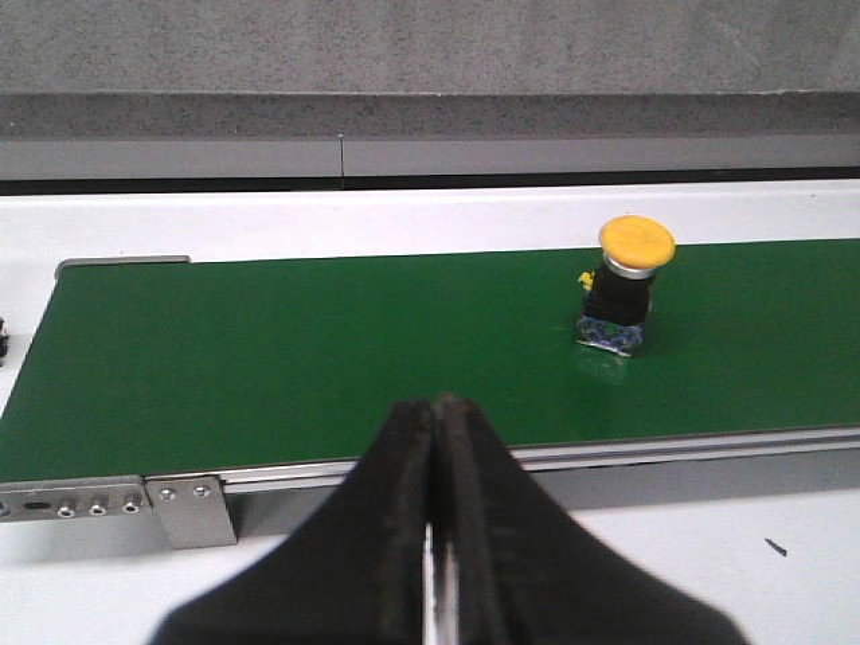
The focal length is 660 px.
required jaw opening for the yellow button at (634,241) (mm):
37
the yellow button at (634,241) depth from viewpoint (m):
0.35
